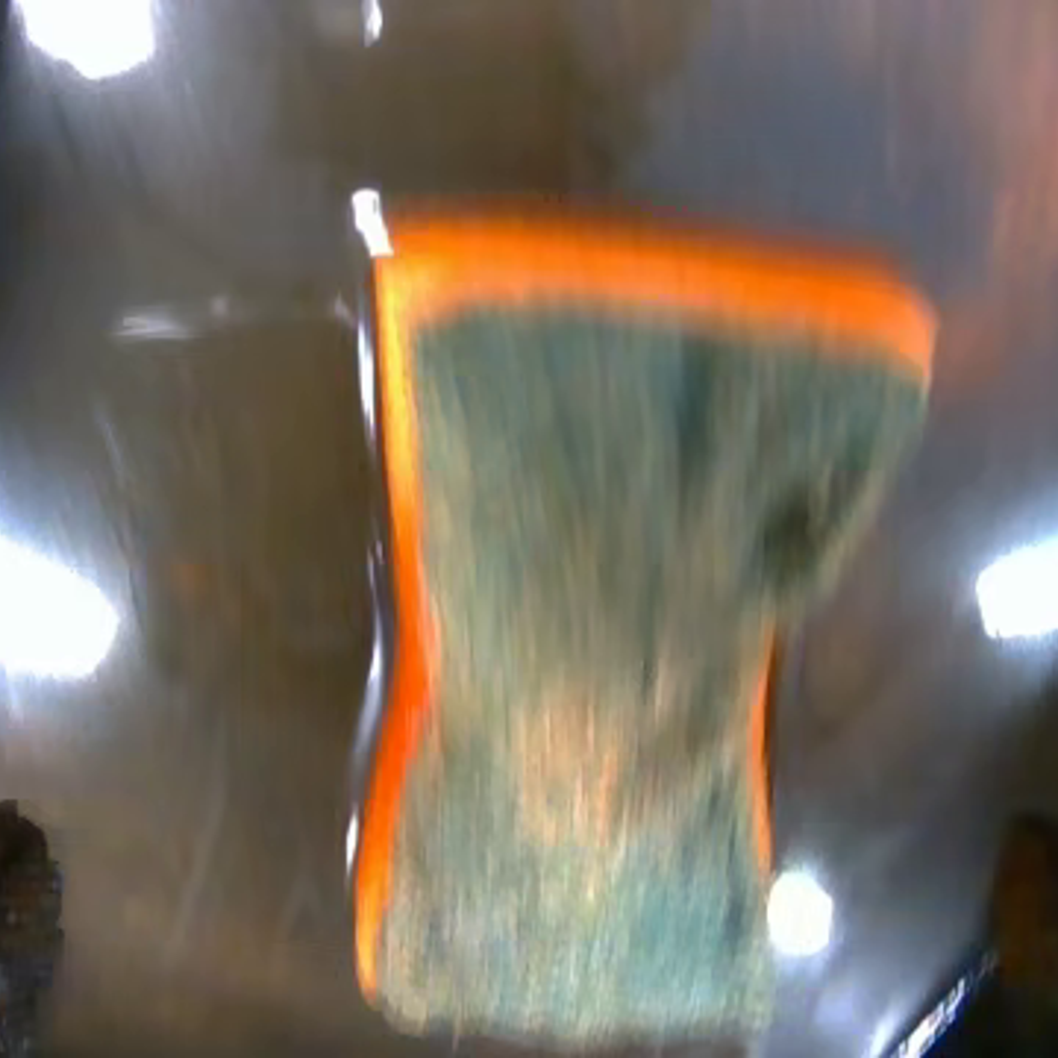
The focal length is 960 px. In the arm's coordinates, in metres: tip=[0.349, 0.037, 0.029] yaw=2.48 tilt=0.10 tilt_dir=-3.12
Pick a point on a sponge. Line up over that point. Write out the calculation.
Sponge: pixel (577, 636)
Where the gripper would land: (509, 781)
Gap right in the image ≈ 0.007 m
Gap up in the image ≈ 0.018 m
Image right, in the arm's axes = (cos(yaw), sin(yaw)) = (cos(2.48), sin(2.48)) = (-0.789, 0.614)
Image up, in the arm's axes = (-sin(yaw), cos(yaw)) = (-0.614, -0.789)
Move = gap right * image right + gap up * image up = 0.007 * (-0.789, 0.614) + 0.018 * (-0.614, -0.789) = (-0.017, -0.010) m
Target = tip + move = (0.349, 0.037) + (-0.017, -0.010) = (0.332, 0.027) m
Distance to move = sqrt((-0.017)^2 + (-0.010)^2) = 0.01972 m
Lined up already (within 0.02 m)? 0.01972 < 0.02, so yes
